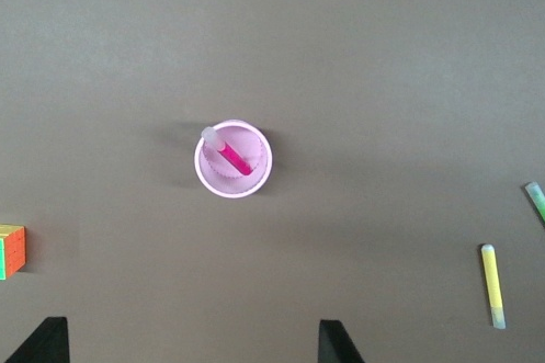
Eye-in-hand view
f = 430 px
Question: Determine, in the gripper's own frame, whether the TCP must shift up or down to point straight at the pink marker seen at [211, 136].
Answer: Up

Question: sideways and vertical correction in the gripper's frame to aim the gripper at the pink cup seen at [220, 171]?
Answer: Right 11 mm; up 42 mm

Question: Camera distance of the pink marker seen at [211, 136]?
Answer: About 481 mm

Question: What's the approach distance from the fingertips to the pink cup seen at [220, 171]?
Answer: About 431 mm

